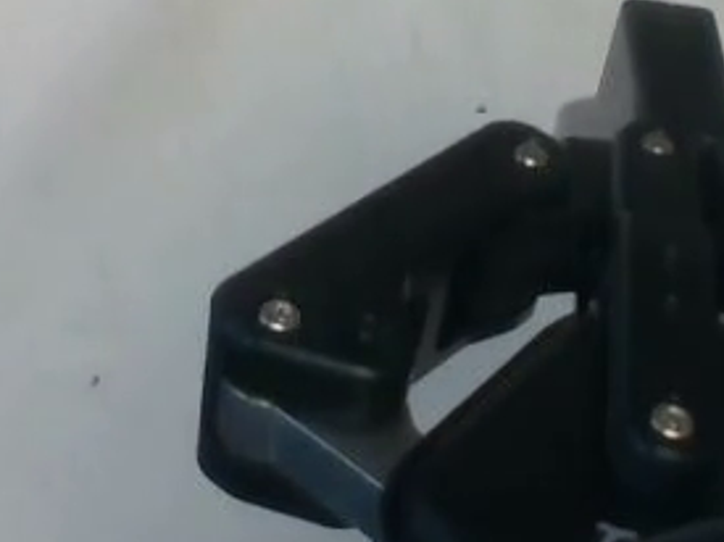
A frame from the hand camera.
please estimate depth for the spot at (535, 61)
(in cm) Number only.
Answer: 40.8
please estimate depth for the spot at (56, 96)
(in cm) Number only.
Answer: 43.9
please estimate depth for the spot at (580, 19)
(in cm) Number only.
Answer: 40.3
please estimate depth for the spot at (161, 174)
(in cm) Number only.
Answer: 43.9
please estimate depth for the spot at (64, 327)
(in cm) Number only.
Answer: 45.8
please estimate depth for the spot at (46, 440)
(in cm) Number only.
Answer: 46.9
